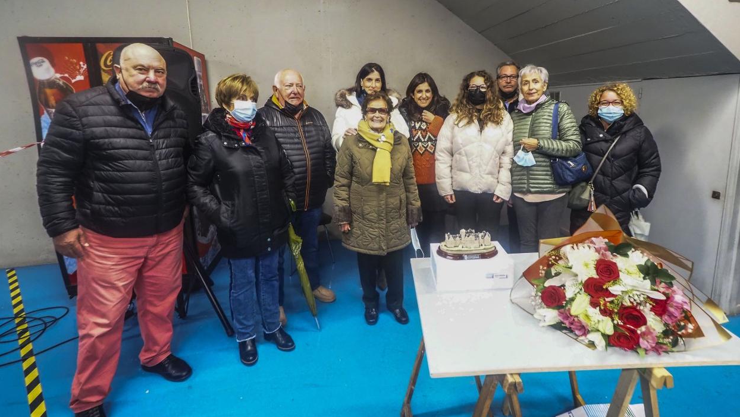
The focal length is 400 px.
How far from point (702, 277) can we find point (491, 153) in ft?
5.05

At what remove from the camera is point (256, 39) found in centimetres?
360

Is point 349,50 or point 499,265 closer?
point 499,265

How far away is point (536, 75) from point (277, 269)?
6.12ft

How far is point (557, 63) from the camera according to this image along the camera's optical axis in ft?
11.2

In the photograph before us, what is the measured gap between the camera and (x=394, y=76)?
3.96 m

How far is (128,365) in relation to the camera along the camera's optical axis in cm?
219

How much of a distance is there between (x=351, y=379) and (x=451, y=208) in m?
1.54

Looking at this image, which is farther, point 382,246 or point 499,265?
point 382,246

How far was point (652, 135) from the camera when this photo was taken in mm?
2786

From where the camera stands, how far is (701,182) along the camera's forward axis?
8.12 ft

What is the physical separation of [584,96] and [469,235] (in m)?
2.41

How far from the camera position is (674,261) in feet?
4.05

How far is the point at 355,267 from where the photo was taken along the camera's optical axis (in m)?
3.45

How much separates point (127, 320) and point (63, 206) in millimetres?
1333

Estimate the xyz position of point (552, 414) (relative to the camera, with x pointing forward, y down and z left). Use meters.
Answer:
(1.79, 0.92, -0.81)

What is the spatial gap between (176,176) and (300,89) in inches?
36.2

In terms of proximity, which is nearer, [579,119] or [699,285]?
[699,285]

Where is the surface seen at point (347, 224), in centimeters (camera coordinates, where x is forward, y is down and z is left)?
(233, 9, 13)

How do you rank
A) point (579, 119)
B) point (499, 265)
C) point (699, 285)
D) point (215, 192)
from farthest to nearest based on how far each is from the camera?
1. point (579, 119)
2. point (699, 285)
3. point (215, 192)
4. point (499, 265)

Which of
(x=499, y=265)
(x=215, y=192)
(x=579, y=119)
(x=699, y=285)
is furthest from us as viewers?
(x=579, y=119)

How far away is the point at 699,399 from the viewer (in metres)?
1.83

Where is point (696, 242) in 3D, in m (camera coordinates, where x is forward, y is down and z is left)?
(2.54, 0.21, -2.06)
